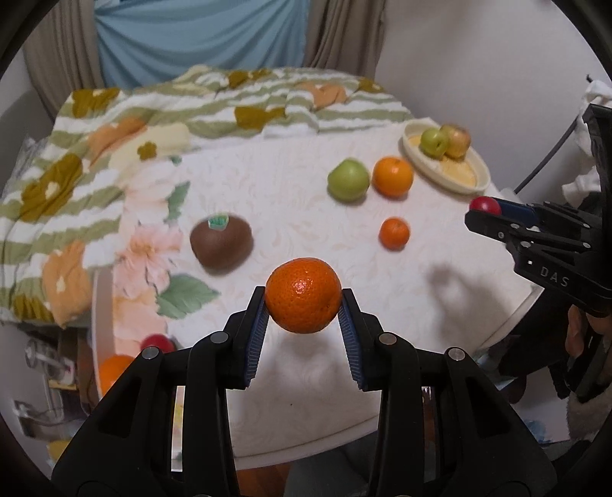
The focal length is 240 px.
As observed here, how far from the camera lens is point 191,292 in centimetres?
21.2

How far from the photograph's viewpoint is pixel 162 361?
62mm

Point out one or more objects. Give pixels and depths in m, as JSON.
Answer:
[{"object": "dimpled orange mandarin", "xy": [303, 294], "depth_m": 0.096}]

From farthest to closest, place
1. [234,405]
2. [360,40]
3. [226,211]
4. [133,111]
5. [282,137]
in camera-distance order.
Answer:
[360,40] > [133,111] > [282,137] > [226,211] > [234,405]

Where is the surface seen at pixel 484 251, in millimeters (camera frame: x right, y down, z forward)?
(274, 27, 280)

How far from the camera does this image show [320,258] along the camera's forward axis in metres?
0.250

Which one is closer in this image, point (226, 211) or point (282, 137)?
point (226, 211)

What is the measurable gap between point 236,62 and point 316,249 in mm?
1485

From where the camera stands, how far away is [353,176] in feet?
0.885

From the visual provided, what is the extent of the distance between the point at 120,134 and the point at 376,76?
1.443 m

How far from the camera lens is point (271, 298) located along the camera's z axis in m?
0.100

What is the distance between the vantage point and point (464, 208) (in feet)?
1.073

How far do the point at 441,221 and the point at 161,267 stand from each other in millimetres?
369

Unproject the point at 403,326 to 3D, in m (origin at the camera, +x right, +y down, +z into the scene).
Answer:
(0.101, 0.095, 0.213)

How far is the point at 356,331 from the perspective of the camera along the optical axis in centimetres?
8.2

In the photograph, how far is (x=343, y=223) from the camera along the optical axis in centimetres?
28.0

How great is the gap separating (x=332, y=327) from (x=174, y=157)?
33.4 cm

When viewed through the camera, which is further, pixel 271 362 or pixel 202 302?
pixel 202 302
